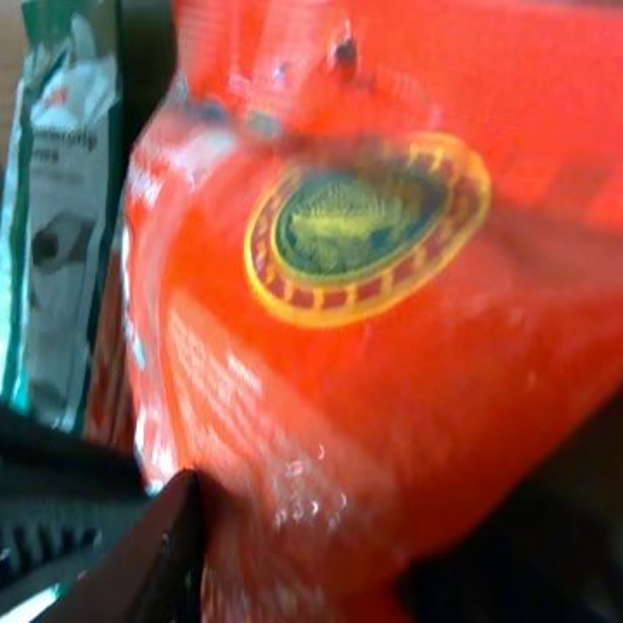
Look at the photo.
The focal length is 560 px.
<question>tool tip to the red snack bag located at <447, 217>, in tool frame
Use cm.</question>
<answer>2.3 cm right, then 4.9 cm up, then 1.0 cm forward</answer>
